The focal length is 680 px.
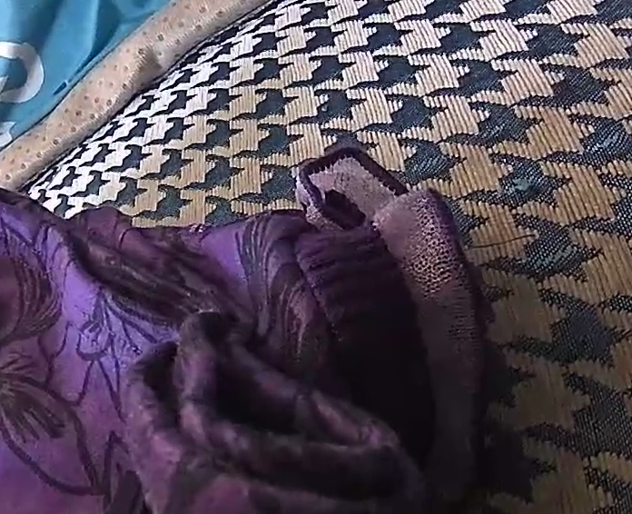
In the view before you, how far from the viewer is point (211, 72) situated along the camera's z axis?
29.7cm

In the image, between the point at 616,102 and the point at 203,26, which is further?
the point at 203,26

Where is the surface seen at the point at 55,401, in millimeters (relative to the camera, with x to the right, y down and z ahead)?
(-72, 40, 177)

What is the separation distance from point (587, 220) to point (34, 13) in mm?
304

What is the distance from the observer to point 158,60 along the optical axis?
32.4 centimetres

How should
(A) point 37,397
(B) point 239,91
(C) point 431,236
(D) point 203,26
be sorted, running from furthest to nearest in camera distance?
(D) point 203,26, (B) point 239,91, (A) point 37,397, (C) point 431,236

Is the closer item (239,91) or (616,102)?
(616,102)

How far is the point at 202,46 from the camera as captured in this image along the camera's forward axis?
326mm

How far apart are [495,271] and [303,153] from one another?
87 mm

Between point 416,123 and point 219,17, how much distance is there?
0.483 feet

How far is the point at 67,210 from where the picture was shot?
0.305 metres

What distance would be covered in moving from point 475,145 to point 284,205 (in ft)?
0.215

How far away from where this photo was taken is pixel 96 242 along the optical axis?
0.189 metres

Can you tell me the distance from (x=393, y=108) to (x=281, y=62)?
0.235ft

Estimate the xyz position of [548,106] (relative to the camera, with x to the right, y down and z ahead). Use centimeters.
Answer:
(6.5, -4.2, 17.8)

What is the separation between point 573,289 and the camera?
149mm

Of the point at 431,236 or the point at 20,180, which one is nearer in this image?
the point at 431,236

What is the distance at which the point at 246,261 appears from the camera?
0.149 metres

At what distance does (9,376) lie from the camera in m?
0.194

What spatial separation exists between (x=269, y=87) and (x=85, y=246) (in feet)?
0.348

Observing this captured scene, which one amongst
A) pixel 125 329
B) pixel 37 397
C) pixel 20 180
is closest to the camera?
pixel 125 329

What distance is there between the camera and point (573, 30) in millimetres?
186

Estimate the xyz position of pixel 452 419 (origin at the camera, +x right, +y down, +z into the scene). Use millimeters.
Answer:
(25, 28, 118)
